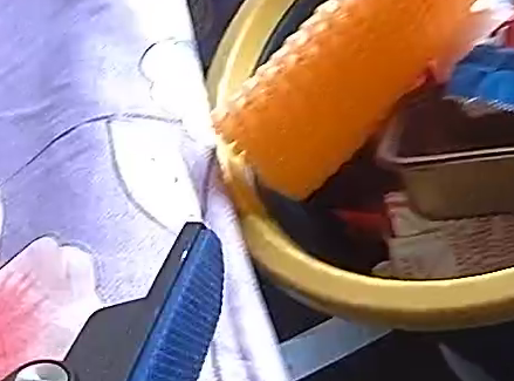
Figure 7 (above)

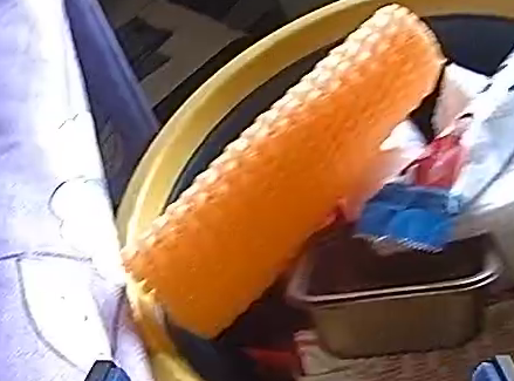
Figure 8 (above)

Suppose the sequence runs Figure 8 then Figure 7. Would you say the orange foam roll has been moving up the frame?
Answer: yes
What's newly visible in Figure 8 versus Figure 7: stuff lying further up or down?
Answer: up
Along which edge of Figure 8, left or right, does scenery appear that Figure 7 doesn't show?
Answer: right
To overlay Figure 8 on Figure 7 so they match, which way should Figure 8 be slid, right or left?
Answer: right
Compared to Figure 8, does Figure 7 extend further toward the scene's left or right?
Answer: left
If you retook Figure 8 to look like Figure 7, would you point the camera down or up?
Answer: down
